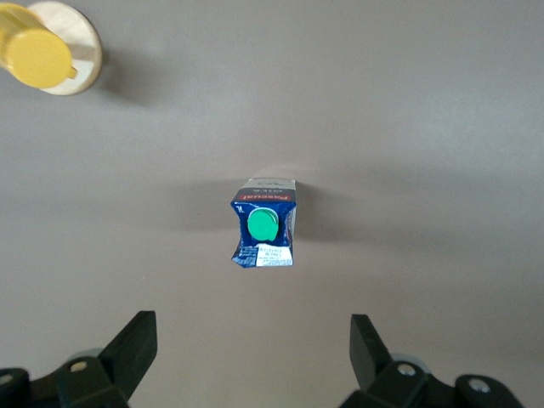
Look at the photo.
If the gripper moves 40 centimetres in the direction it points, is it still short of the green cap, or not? No
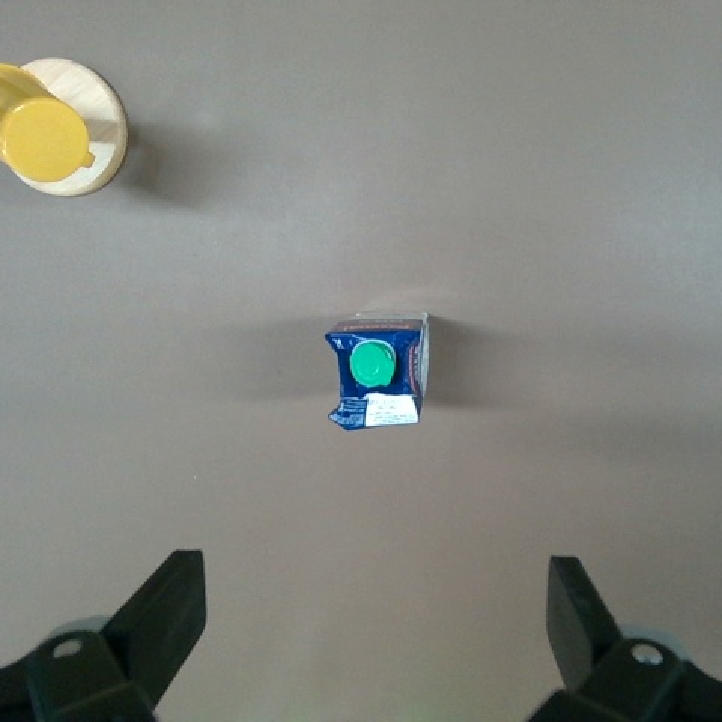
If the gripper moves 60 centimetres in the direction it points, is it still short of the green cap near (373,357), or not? No
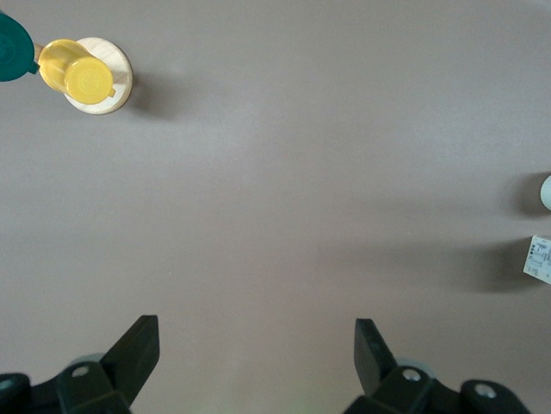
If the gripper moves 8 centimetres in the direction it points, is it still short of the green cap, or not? Yes
